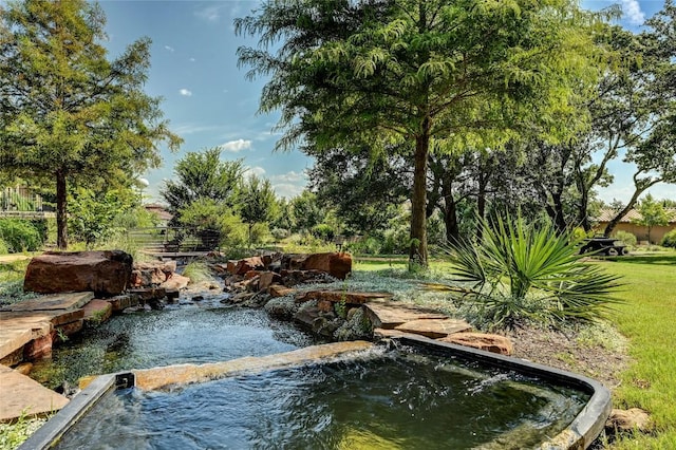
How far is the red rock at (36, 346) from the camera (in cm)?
429.7
